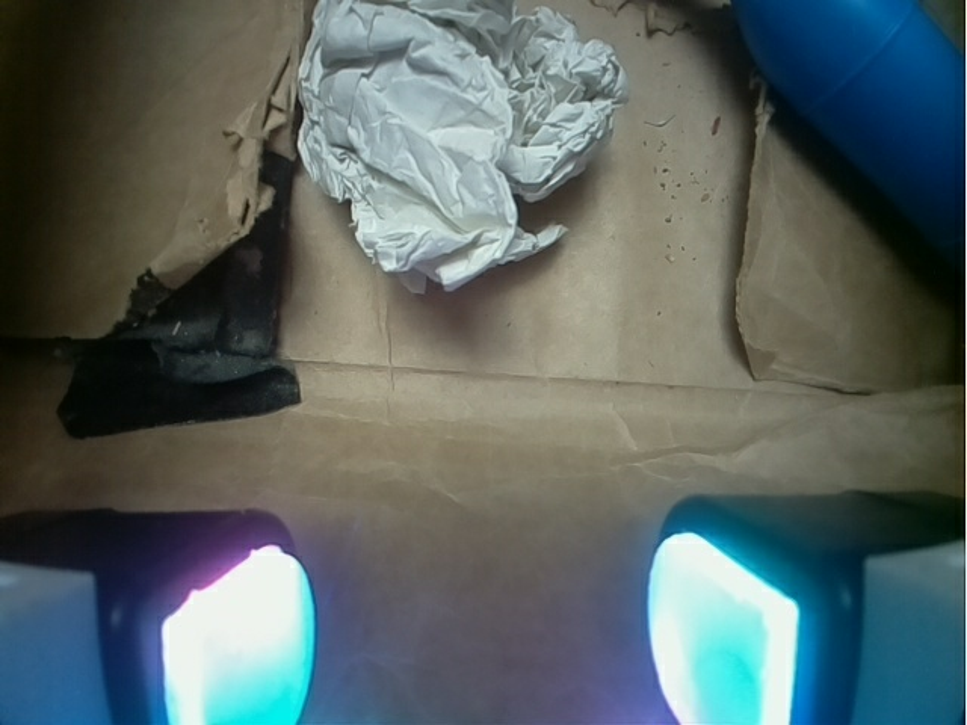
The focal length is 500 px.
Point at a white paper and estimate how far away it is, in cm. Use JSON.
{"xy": [447, 132], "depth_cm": 7.9}
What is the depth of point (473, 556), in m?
0.106
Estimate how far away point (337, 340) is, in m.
0.107
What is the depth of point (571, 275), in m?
0.109
